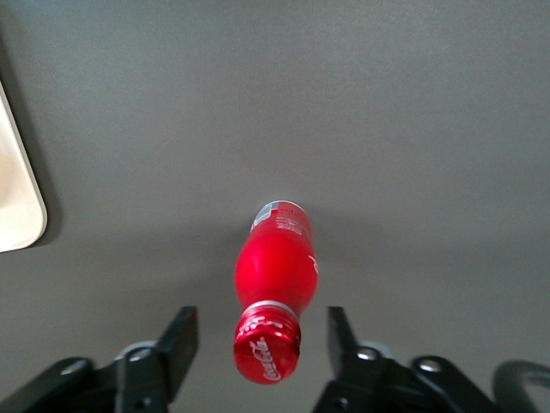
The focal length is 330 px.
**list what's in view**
red Coke bottle, pale flat object, black gripper fingers, grey surface

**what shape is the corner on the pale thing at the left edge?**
rounded

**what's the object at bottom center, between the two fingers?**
a Coca-Cola bottle

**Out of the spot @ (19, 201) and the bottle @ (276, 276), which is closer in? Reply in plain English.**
The bottle is closer.

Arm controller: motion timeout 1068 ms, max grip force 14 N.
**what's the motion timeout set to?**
1068 ms

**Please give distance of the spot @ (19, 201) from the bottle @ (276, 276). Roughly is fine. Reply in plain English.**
Looks like 28 cm.

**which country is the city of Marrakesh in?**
Morocco

